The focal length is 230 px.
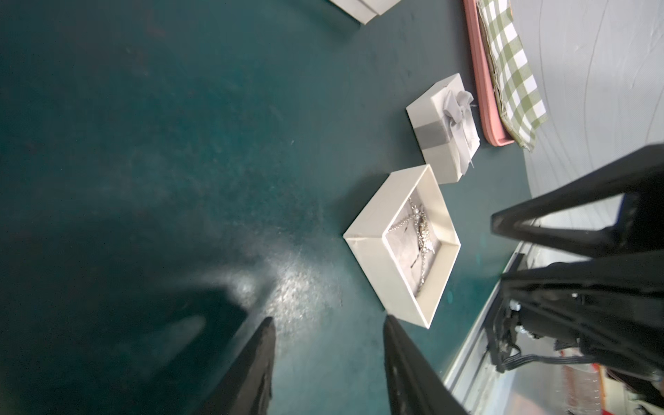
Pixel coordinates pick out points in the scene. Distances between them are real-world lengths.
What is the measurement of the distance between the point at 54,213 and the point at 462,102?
269 millimetres

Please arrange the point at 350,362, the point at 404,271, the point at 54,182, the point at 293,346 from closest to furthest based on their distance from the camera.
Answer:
the point at 54,182 → the point at 293,346 → the point at 350,362 → the point at 404,271

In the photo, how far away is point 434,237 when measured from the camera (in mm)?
208

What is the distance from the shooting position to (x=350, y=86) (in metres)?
0.16

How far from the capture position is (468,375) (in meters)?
0.26

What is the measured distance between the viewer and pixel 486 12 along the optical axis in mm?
355

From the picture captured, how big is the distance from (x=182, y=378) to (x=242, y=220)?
0.198 ft

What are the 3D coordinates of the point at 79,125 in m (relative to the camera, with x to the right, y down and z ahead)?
(-0.083, -0.025, 0.075)

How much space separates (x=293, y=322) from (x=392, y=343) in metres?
0.06

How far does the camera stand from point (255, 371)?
72 millimetres

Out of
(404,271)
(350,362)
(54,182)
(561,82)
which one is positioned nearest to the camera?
(54,182)

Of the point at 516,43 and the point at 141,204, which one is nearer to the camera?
the point at 141,204

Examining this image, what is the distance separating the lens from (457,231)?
0.26 m

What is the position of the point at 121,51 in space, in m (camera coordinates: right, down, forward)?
(-0.076, -0.053, 0.082)

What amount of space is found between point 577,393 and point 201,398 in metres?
0.87

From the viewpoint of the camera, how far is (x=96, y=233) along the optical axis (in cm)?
7.7

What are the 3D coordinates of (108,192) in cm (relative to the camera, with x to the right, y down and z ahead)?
(-7.6, -0.5, 7.9)

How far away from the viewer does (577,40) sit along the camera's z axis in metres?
0.43

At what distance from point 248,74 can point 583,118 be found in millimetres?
634

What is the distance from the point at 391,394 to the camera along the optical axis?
0.295 ft

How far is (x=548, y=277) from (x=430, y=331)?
99 millimetres

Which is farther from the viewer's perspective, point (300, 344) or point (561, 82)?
point (561, 82)
